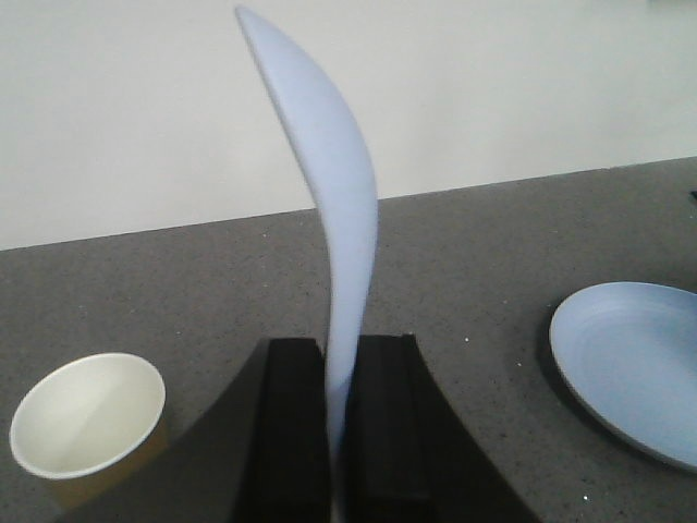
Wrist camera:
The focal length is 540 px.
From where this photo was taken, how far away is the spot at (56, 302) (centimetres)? 60.0 cm
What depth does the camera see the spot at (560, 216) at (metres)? 0.743 m
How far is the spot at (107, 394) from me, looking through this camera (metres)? 0.371 m
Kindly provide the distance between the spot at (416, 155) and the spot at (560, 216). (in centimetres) 21.3 cm
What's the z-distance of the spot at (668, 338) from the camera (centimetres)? 53.2 cm
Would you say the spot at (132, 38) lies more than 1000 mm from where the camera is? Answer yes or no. no
